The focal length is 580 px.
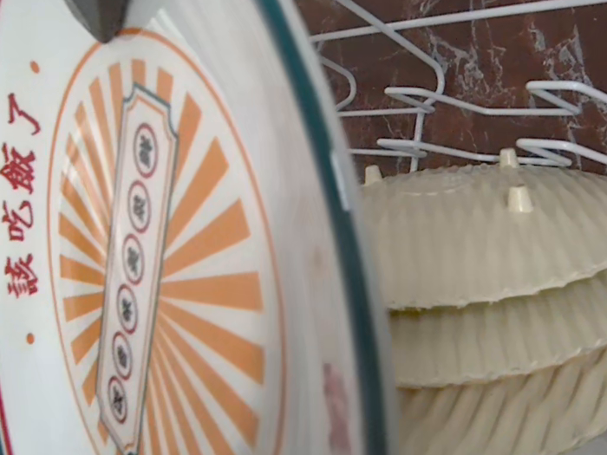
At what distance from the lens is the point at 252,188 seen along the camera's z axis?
111 mm

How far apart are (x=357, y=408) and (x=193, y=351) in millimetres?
76

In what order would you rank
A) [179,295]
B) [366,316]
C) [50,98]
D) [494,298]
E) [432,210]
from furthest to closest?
[432,210], [494,298], [50,98], [179,295], [366,316]

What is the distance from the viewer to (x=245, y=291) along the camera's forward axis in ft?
0.393

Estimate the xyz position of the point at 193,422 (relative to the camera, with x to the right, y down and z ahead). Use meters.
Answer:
(-0.026, 0.043, 0.142)

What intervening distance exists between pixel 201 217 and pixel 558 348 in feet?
0.434

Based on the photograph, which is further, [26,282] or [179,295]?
[26,282]

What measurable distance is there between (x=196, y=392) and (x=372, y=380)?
80 millimetres

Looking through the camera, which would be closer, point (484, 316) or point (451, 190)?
point (484, 316)

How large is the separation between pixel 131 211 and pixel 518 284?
12.7 centimetres

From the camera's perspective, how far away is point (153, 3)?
0.121 metres

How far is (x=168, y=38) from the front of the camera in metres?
0.122

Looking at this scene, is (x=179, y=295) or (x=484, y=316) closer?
(x=179, y=295)

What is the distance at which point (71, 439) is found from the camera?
0.194m

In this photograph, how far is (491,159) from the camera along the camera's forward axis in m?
0.352

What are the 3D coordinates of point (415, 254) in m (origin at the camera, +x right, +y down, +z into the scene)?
(0.043, 0.009, 0.222)

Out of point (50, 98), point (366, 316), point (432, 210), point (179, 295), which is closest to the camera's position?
point (366, 316)

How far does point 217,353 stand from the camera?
0.131m

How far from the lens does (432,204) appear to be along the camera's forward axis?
249 millimetres

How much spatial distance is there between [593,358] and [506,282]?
40 mm

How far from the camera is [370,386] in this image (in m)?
0.070

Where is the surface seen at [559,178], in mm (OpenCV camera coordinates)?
(113, -21, 256)

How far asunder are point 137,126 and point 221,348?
0.056 meters
